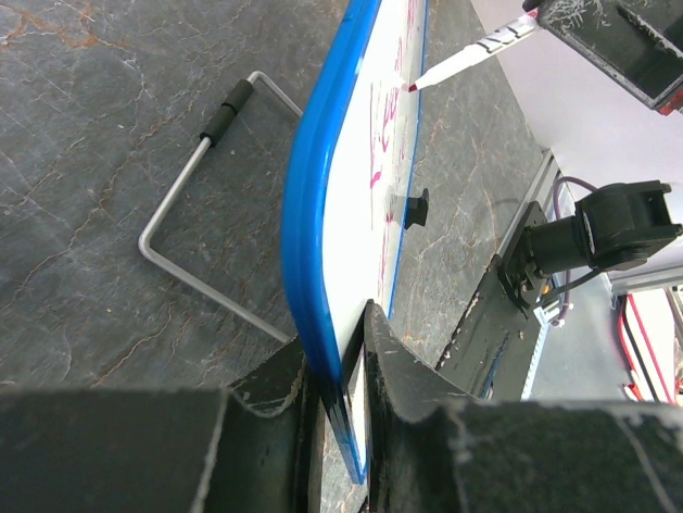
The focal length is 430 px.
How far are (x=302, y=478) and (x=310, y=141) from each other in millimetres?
53

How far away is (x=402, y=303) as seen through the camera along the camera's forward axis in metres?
0.335

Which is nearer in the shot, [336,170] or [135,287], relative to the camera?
[336,170]

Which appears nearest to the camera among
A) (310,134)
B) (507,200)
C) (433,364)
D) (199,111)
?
(310,134)

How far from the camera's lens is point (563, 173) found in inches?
29.34

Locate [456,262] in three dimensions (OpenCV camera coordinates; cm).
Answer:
(11.2, 0.6, 41.3)

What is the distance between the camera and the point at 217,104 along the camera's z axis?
0.848 feet

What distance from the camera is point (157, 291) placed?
8.05 inches

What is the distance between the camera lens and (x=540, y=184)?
0.656 metres

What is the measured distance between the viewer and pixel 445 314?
1.230 feet

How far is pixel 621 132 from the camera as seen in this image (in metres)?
0.665

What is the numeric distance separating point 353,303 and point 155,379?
0.129 m

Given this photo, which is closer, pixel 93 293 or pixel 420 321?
pixel 93 293

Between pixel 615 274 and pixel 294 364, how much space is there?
0.894 meters

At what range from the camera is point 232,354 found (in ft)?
0.731

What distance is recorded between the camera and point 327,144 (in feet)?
0.214

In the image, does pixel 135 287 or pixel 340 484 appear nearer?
pixel 135 287

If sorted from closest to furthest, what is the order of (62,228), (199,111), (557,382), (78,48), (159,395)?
(159,395) → (62,228) → (78,48) → (199,111) → (557,382)

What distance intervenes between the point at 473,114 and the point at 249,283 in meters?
0.424

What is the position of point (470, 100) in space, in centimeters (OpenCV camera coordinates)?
(16.9, -20.3, 55.1)

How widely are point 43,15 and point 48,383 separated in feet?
0.551

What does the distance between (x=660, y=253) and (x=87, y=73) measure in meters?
0.873

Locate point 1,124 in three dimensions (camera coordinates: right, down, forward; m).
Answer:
(-0.141, -0.055, 0.178)
